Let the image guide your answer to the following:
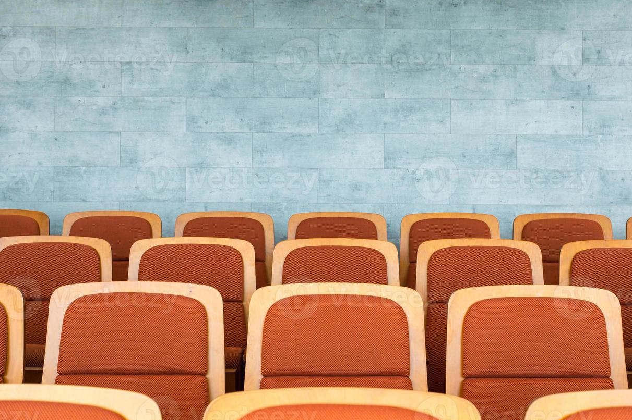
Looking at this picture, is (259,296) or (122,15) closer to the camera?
(259,296)

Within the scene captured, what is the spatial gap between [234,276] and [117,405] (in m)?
1.83

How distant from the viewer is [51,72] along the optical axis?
6068 millimetres

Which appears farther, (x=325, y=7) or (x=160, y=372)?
(x=325, y=7)

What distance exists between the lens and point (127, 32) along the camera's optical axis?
19.8ft

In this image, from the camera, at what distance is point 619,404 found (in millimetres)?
1264

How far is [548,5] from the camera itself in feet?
19.4

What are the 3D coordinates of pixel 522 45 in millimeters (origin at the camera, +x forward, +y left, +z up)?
(5926, -1923, 1536)

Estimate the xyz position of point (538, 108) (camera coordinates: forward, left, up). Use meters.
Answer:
(5.95, -2.08, 0.95)

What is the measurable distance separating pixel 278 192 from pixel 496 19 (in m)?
2.59

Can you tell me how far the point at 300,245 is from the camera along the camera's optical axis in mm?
3112

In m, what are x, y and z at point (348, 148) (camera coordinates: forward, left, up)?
(6.04, -0.31, 0.58)

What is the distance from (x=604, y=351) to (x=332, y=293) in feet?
2.95

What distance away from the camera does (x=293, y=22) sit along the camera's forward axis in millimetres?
5982

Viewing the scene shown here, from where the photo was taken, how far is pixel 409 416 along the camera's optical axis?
1.26 m

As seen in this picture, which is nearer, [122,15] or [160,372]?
[160,372]

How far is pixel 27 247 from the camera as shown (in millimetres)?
3185

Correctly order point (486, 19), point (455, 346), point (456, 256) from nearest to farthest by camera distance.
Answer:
point (455, 346)
point (456, 256)
point (486, 19)

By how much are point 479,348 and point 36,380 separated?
6.75 feet

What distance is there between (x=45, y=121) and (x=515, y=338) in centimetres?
526

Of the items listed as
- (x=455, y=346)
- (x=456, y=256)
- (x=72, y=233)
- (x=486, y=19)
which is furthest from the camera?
(x=486, y=19)

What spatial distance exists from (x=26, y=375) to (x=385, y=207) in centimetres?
375

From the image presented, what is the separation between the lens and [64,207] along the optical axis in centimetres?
614
